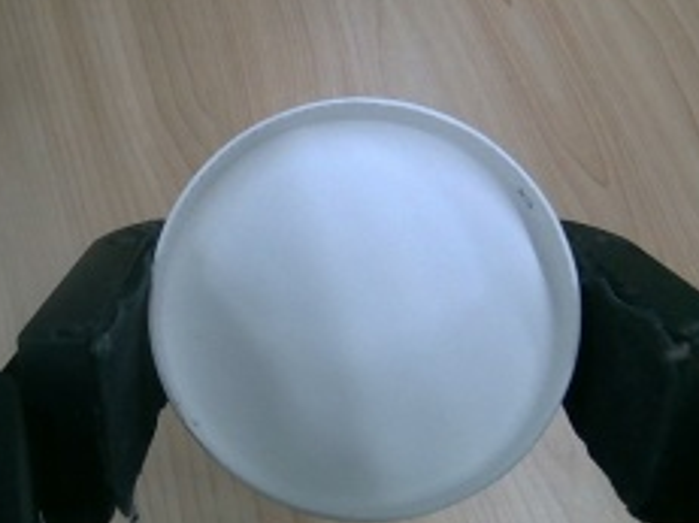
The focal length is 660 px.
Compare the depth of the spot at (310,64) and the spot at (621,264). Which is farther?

The spot at (310,64).

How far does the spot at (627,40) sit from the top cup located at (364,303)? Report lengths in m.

0.283m.

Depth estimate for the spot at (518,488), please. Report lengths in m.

0.266m.

